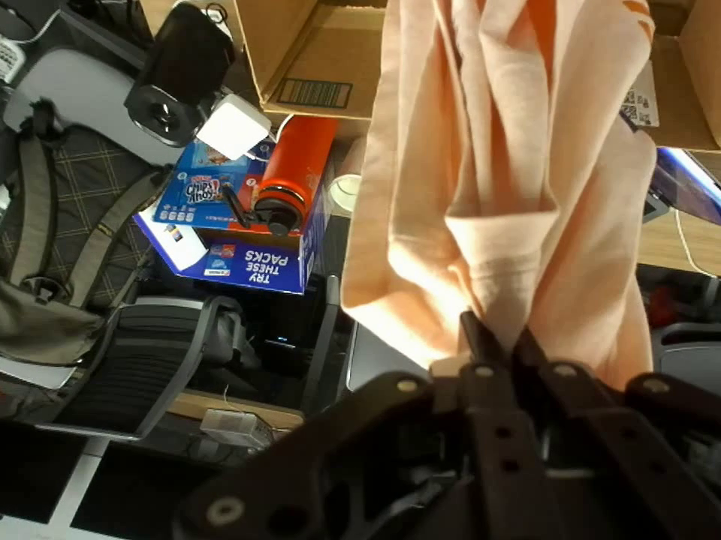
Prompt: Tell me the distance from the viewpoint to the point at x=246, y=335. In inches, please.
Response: 90.8 in.

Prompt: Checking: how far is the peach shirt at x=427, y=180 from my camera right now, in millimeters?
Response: 172 mm.

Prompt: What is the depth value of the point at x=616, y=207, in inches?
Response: 6.9 in.

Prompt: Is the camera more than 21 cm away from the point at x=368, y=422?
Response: No.

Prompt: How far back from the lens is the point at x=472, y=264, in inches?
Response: 6.1 in.

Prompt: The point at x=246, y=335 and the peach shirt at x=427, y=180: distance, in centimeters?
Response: 221.0 cm.

